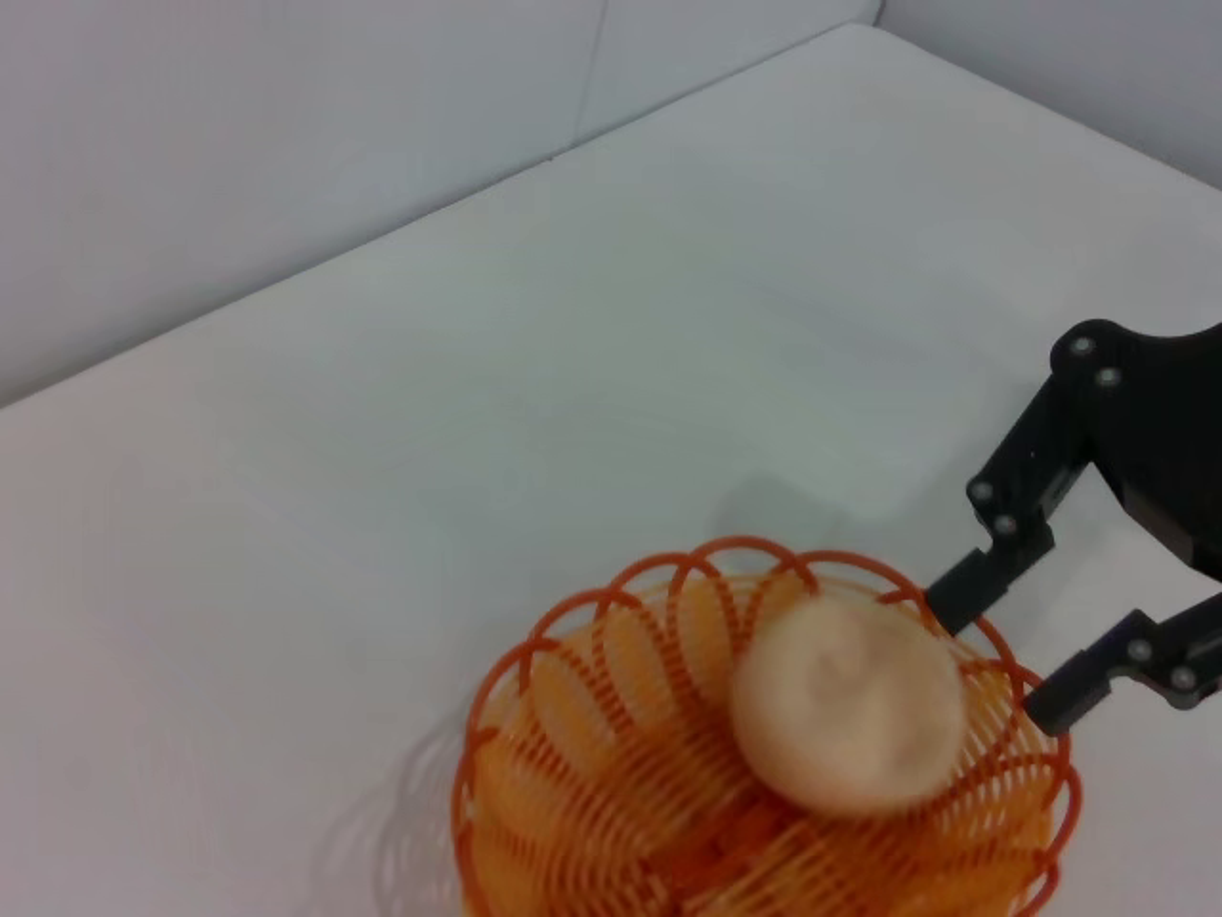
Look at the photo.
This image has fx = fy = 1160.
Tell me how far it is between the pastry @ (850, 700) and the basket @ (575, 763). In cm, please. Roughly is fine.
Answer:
8 centimetres
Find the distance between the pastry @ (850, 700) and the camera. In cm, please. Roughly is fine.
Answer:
31 centimetres
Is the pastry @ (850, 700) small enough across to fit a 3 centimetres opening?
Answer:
no
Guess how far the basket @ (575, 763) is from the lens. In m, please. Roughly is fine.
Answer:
0.32 metres
